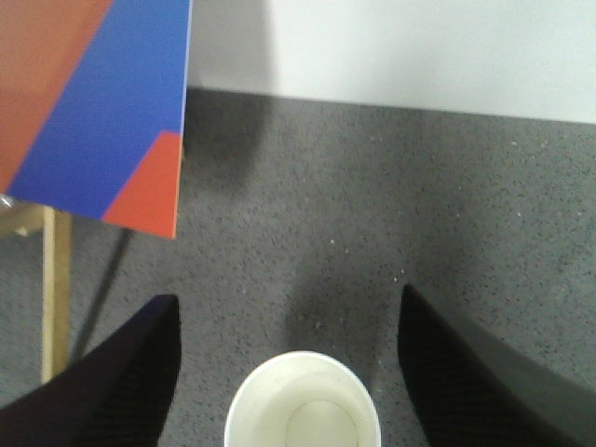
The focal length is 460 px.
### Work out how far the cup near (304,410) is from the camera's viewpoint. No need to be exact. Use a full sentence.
The cup near (304,410) sits 38 centimeters from the camera.

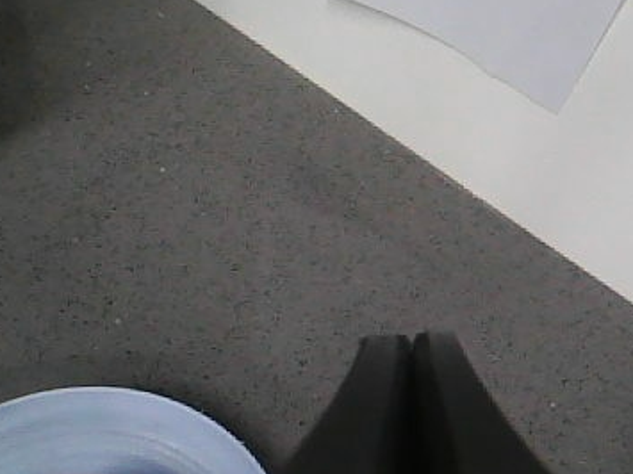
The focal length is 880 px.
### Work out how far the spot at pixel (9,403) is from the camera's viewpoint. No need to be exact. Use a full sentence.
The spot at pixel (9,403) sits 50 centimeters from the camera.

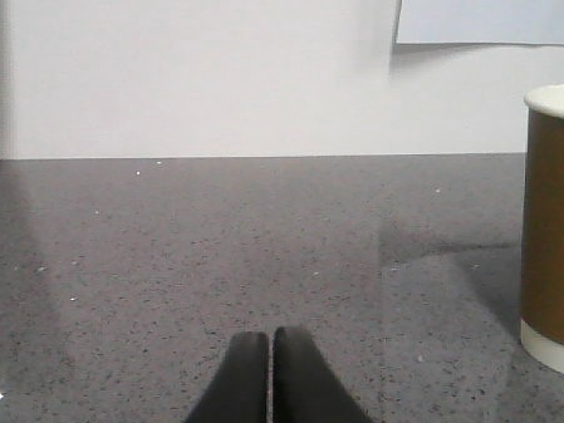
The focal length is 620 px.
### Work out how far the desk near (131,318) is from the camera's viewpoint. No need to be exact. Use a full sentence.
The desk near (131,318) sits 34 centimeters from the camera.

